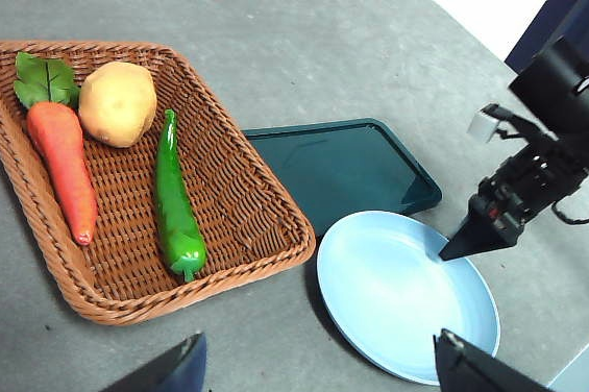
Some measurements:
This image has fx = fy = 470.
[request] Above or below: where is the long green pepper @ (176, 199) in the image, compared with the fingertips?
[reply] above
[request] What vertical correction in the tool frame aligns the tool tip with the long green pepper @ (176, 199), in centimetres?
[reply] down 2.7 centimetres
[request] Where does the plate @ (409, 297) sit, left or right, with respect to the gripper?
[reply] right
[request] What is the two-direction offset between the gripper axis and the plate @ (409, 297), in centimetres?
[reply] right 8.9 centimetres, down 14.4 centimetres
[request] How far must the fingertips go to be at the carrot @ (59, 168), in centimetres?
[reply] 32.9 centimetres
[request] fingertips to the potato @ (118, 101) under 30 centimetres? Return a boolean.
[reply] false
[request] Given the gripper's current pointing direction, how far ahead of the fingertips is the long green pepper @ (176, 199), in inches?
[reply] 10.7 inches
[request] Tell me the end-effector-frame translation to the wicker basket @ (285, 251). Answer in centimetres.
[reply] left 3.0 centimetres, down 6.1 centimetres, forward 23.8 centimetres
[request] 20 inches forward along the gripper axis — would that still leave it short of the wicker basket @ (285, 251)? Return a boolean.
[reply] false
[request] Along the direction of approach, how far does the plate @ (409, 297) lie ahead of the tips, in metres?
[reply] 0.324 metres
